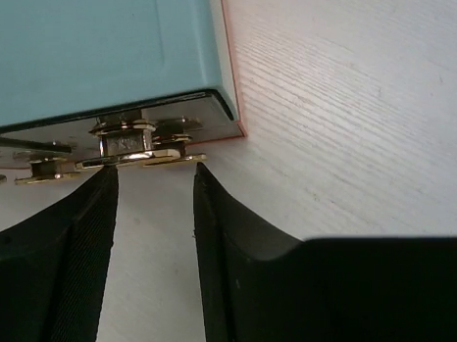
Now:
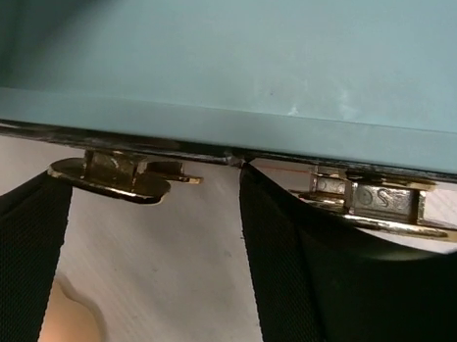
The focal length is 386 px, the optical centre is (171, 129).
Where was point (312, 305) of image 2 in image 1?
on the gripper
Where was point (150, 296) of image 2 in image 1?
hidden
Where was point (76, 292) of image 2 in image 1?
hidden
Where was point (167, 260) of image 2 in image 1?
hidden
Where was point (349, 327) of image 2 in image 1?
on the gripper
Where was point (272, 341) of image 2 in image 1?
on the gripper
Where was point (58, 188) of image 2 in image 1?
on the gripper
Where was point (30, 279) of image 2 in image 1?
on the gripper
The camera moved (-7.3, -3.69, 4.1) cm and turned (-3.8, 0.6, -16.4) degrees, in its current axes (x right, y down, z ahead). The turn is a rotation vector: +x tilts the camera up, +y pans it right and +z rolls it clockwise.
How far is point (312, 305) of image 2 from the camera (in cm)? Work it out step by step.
In image 1: it moves with the camera, so can't triangulate
Estimated depth ≈ 7.1 cm
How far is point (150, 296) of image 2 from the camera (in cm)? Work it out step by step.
In image 1: hidden, so can't triangulate
Estimated depth ≈ 22.7 cm
